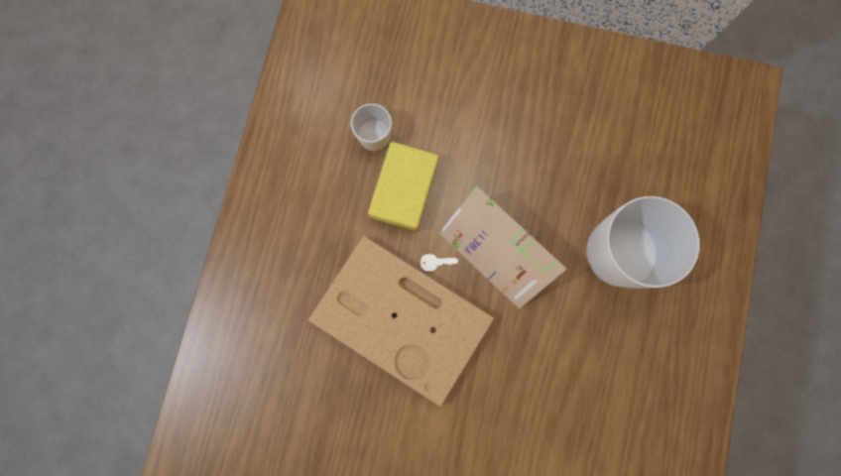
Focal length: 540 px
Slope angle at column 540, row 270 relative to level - 51°
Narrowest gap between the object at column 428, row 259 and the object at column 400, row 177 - 36 mm
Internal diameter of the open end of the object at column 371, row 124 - 52 mm
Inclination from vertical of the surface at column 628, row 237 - 90°
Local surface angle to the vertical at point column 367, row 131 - 90°
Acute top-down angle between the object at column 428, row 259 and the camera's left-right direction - 3°
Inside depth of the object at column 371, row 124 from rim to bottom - 46 mm
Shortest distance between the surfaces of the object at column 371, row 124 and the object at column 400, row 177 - 8 mm
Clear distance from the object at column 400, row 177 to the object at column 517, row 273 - 30 mm
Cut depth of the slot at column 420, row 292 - 13 mm
